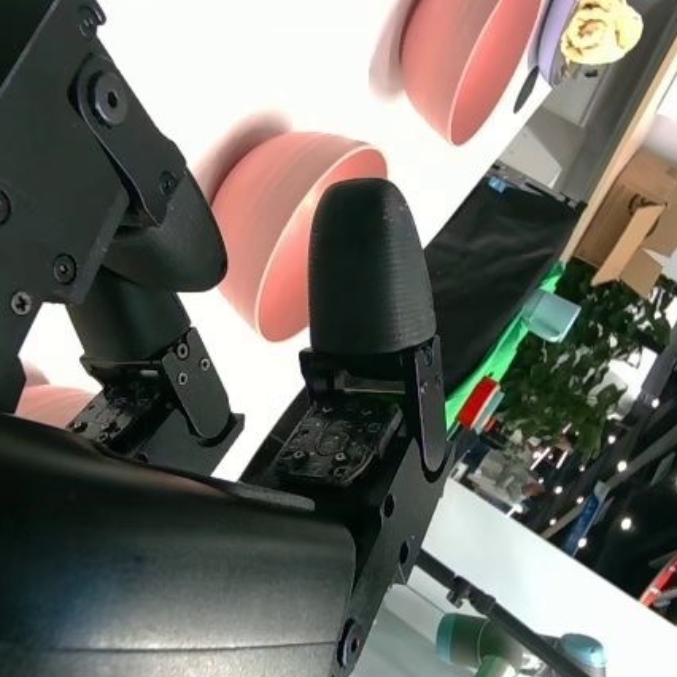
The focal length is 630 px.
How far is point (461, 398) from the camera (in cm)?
107.8
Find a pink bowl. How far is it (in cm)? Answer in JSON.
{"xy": [267, 197], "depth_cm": 31.7}
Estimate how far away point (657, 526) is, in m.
4.601
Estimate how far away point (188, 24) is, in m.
0.248
